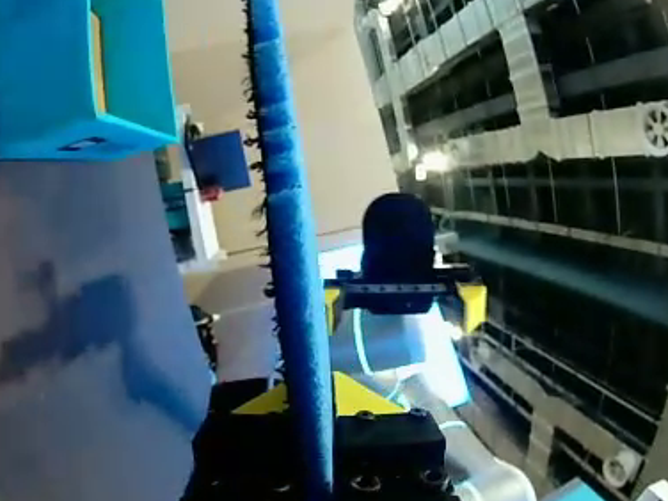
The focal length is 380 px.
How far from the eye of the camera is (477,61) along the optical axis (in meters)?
4.770

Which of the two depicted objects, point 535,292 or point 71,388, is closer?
point 71,388

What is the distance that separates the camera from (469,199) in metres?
5.958

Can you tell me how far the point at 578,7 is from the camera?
2.921 meters

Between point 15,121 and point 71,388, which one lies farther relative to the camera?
point 71,388

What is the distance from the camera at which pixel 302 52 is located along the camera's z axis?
2400 mm

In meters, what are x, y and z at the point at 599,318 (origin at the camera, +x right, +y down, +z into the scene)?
(3.340, 0.902, 3.818)

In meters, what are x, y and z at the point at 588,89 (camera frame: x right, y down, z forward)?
(2.914, -1.764, 3.249)

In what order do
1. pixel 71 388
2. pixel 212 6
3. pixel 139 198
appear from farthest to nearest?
pixel 212 6 > pixel 139 198 > pixel 71 388

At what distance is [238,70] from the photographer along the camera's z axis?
2316 millimetres

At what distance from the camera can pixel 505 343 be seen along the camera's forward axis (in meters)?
5.646

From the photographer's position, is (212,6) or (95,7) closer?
(95,7)

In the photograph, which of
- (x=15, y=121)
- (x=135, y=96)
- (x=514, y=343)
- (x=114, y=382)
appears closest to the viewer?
(x=15, y=121)

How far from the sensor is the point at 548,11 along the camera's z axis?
10.950ft

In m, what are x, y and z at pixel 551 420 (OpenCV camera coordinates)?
(3.331, 2.629, 4.632)

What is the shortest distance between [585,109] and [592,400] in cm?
377.0

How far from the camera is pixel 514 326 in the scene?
5.390 metres

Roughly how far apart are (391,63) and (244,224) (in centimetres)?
571.6

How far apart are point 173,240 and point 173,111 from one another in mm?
1250

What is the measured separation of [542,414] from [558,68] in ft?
16.203

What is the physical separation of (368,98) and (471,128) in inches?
137.04

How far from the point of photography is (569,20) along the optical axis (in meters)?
3.115

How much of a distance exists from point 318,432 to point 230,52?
2.760 metres
